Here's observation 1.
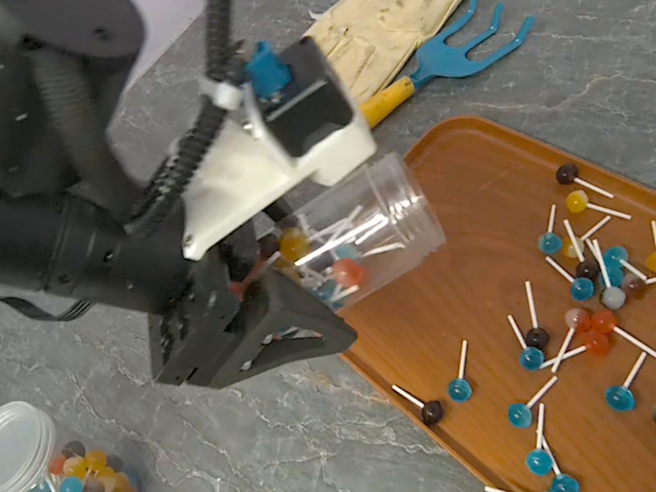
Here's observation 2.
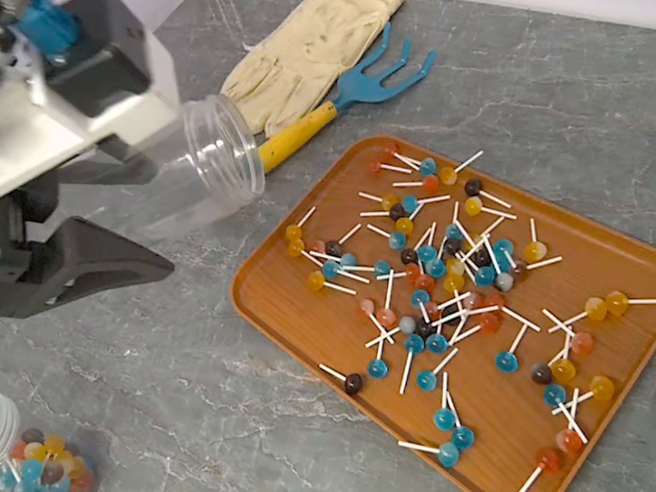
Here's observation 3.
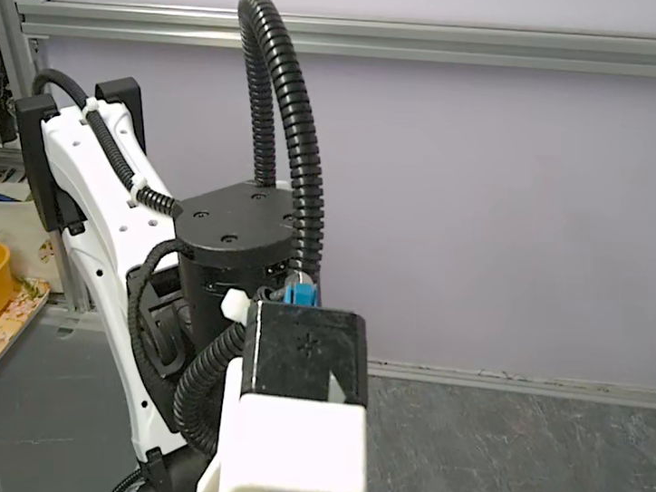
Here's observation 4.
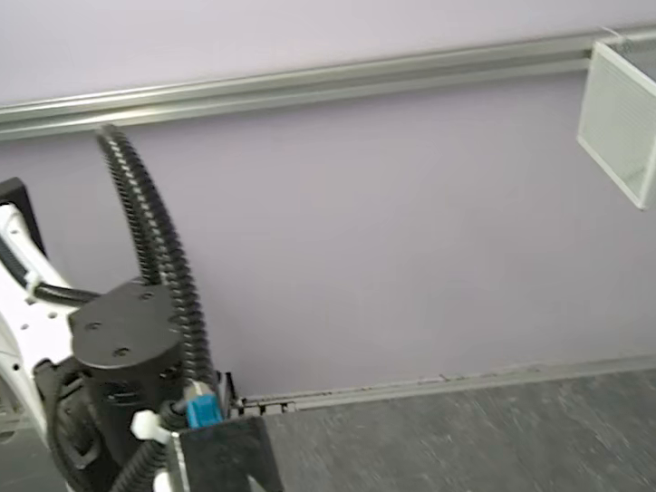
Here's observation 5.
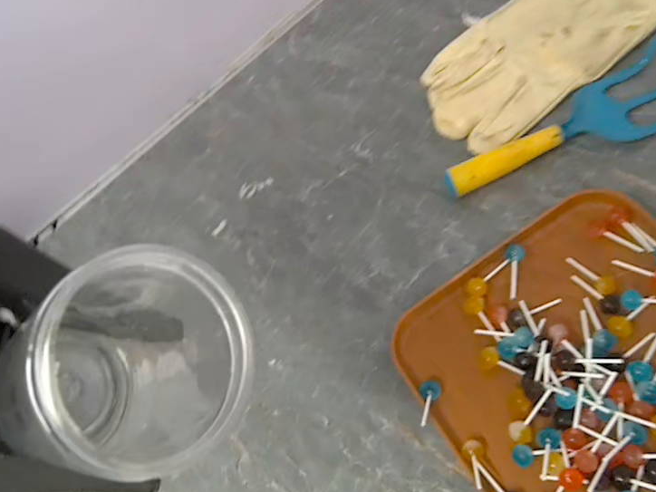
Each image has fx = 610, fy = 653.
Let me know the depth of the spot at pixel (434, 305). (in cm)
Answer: 51 centimeters.
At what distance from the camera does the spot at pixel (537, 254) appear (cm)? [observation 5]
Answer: 51 centimeters.
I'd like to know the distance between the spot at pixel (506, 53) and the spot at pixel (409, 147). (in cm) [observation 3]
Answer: 13 centimeters.
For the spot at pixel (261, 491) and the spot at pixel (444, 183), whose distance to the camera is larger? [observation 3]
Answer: The spot at pixel (444, 183).
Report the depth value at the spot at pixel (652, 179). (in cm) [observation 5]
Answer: 52 centimeters.
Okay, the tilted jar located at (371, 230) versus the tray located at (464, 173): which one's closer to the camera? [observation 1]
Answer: The tilted jar.
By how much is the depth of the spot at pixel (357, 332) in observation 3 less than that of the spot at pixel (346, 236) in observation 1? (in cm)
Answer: 11 centimeters.
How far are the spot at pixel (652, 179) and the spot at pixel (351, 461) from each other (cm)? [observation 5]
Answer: 32 centimeters.
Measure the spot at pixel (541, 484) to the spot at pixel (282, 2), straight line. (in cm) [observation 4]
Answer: 55 centimeters.
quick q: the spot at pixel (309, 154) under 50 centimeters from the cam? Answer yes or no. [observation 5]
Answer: No.
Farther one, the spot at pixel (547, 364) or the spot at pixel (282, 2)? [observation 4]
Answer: The spot at pixel (547, 364).
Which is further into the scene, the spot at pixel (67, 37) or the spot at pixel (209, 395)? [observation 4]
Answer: The spot at pixel (67, 37).
